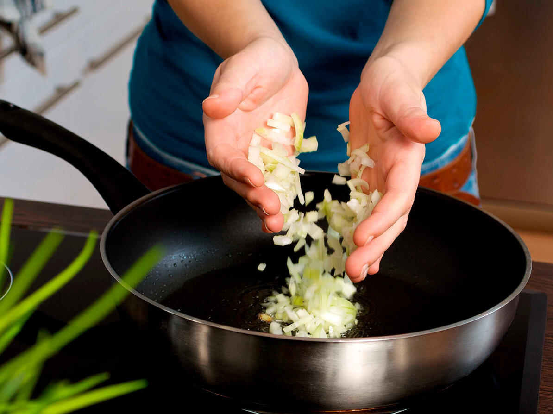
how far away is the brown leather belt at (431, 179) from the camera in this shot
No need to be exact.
About 86 cm.

